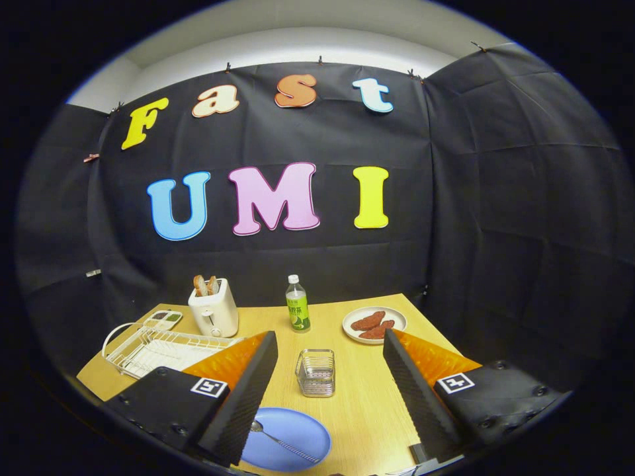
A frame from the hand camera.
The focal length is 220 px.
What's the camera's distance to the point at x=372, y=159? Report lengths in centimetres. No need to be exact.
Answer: 88 centimetres
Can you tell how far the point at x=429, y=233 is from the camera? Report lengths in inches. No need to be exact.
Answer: 39 inches
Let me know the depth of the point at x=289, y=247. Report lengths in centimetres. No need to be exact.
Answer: 87 centimetres
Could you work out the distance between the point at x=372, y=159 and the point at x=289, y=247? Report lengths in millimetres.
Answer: 566 millimetres
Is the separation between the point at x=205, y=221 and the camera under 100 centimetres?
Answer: yes
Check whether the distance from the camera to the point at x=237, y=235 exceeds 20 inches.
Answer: yes
